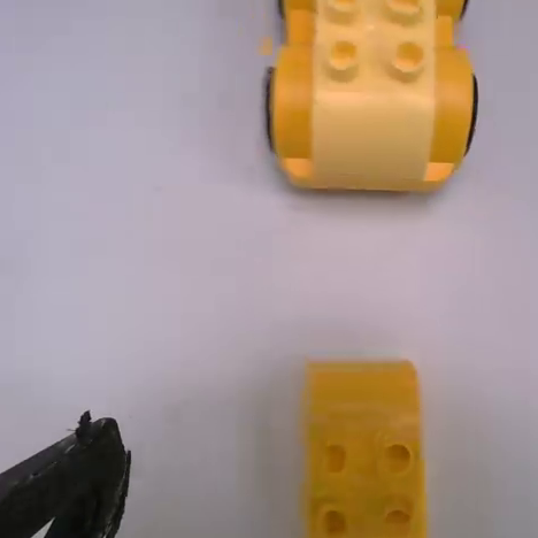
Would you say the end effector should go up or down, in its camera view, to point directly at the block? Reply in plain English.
Aiming the end effector at the block requires, in the camera image, a move down.
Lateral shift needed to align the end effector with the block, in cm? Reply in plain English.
The side offset from the fingertips to the block works out to 0.7 cm right.
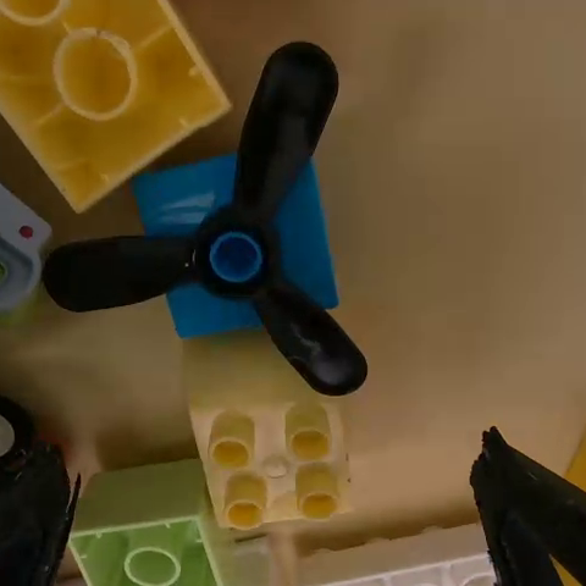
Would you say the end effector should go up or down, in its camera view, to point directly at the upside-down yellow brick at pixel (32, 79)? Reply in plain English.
Aiming the end effector at the upside-down yellow brick requires, in the camera image, a move up.
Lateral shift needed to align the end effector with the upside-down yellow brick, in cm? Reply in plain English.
The side offset from the fingertips to the upside-down yellow brick works out to 4.0 cm left.
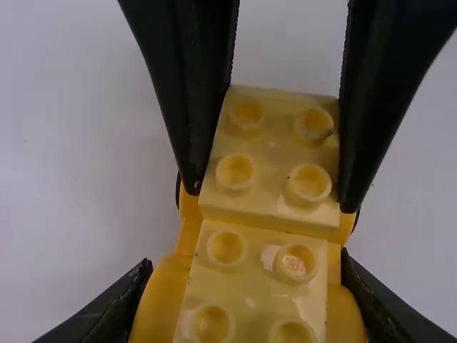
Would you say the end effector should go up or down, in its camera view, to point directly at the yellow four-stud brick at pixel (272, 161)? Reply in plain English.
Aiming the end effector at the yellow four-stud brick at pixel (272, 161) requires, in the camera image, a move up.
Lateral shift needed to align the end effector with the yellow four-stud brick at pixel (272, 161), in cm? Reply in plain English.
The side offset from the fingertips to the yellow four-stud brick at pixel (272, 161) works out to 0.9 cm right.
